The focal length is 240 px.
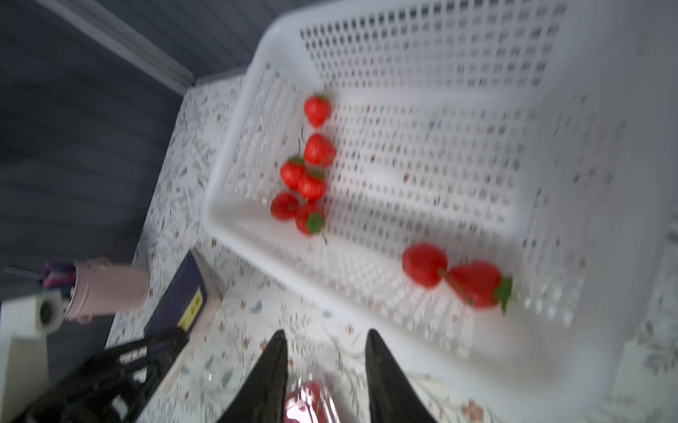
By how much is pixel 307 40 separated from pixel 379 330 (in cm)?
30.8

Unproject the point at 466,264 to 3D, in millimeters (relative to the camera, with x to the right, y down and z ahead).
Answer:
(128, 49, 221)

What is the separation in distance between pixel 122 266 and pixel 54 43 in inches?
16.36

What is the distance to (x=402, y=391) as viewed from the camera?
2.58 inches

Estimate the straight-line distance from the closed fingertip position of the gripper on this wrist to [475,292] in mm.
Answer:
158

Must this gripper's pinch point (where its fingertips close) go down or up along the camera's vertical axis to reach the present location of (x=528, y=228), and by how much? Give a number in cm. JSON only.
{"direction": "up", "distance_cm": 3.3}

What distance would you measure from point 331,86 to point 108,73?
524mm

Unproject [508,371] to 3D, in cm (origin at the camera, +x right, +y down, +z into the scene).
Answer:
(10.6, 9.0, 13.9)

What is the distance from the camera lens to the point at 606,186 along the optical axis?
14.5 cm

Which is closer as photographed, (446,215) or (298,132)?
(446,215)

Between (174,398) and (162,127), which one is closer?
(174,398)

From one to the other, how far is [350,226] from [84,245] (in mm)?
599

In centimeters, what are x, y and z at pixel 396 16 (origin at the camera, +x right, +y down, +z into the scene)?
(6.3, -16.5, 21.9)

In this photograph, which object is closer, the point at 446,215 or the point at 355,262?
the point at 446,215

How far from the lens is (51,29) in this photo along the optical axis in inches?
17.51

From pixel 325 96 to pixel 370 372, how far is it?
359 millimetres

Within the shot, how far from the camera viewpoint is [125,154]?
0.56 meters

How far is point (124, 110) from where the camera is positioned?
1.789ft

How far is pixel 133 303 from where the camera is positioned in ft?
1.60

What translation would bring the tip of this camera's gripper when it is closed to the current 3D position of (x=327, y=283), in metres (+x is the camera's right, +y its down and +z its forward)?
(-0.002, 0.008, 0.101)

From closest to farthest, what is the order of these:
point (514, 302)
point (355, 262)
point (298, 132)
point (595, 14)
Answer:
point (595, 14) < point (514, 302) < point (355, 262) < point (298, 132)

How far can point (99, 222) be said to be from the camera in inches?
20.84

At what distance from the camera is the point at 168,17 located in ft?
1.50

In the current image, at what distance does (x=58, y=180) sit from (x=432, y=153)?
691 millimetres

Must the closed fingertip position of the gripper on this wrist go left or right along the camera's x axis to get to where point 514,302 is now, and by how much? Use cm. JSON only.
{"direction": "right", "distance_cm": 15.7}

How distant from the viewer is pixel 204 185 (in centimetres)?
48.2

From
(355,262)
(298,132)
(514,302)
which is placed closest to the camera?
(514,302)
